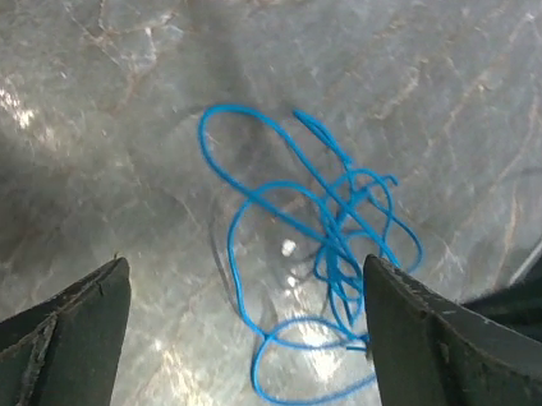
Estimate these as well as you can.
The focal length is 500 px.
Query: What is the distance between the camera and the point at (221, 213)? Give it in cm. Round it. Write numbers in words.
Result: Eighteen centimetres
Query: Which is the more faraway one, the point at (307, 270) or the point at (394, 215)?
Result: The point at (394, 215)
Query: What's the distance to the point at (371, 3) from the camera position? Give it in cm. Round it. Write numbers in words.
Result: Twenty-one centimetres
